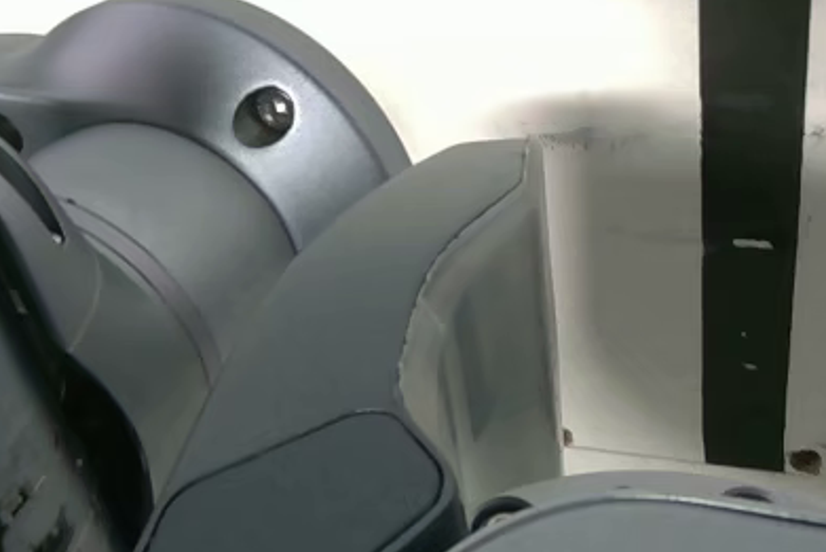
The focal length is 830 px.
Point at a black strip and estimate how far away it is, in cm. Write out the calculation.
Pixel: (755, 136)
Edge pixels: (702, 144), (801, 149)
Apparent span = √((801 - 702)² + (149 - 144)²) = 99 px
True span ≈ 1.9 cm
Depth = focal length × true span / apparent span = 830 × 1.9 / 99 = 15.9 cm
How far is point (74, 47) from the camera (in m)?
0.176
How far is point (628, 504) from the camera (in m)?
0.061
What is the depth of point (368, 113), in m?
0.180
